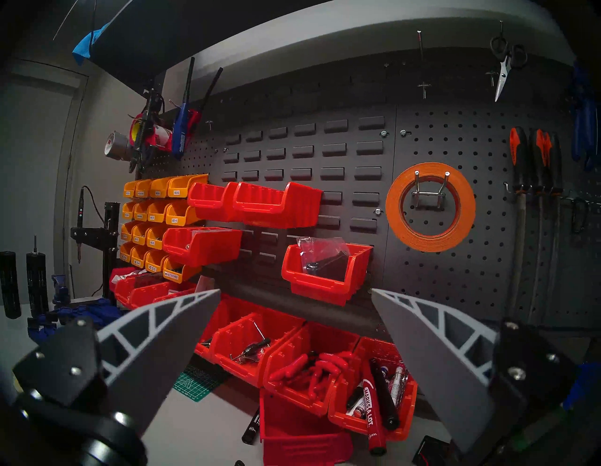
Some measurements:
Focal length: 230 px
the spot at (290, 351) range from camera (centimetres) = 36.6
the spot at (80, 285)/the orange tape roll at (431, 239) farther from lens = spot at (80, 285)
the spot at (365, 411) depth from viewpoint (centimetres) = 25.7
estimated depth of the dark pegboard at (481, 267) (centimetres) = 34.2
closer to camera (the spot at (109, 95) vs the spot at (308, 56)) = spot at (308, 56)
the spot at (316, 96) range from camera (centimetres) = 49.1
